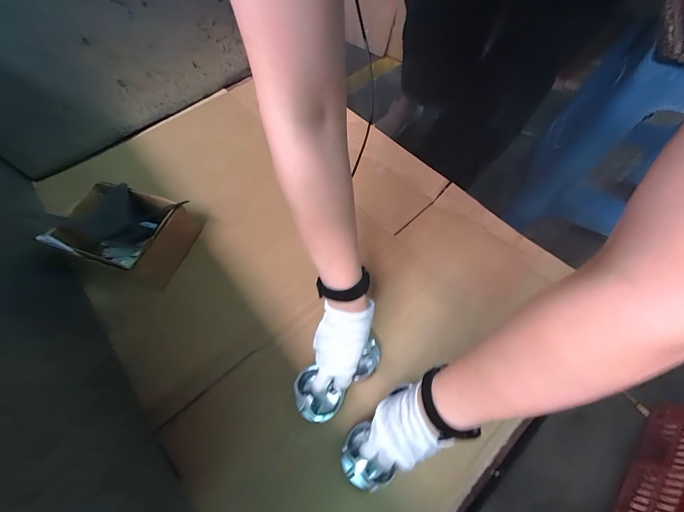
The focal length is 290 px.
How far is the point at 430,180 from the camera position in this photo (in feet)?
2.134

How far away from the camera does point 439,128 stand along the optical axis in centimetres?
70.5

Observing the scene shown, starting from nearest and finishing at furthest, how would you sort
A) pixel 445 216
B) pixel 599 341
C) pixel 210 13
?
1. pixel 599 341
2. pixel 445 216
3. pixel 210 13

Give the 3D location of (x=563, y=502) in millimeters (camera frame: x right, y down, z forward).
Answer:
(421, 468, 559)

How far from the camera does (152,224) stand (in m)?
0.593

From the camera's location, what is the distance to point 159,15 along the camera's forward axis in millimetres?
651

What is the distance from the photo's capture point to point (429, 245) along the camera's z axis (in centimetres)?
60.0

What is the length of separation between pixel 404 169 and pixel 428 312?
33.4cm

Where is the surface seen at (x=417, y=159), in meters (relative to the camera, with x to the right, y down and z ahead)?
(0.168, -0.217, 0.661)

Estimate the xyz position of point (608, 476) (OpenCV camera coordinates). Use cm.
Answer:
(51.3, 42.4, 56.8)

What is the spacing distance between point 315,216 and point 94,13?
28.33 inches

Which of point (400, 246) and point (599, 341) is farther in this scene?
point (400, 246)

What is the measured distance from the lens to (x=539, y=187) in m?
0.753

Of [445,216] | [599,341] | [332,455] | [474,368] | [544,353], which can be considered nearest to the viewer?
[599,341]

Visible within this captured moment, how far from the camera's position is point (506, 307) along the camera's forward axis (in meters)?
0.509

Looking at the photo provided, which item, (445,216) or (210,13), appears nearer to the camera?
(445,216)

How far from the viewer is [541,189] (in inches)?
29.49

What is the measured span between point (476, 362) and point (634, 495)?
0.651m

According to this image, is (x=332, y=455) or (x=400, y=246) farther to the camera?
(x=400, y=246)

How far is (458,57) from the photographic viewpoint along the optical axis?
0.634m

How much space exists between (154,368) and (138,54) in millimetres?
690

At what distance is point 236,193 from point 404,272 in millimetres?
472

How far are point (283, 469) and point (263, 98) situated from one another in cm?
49.3
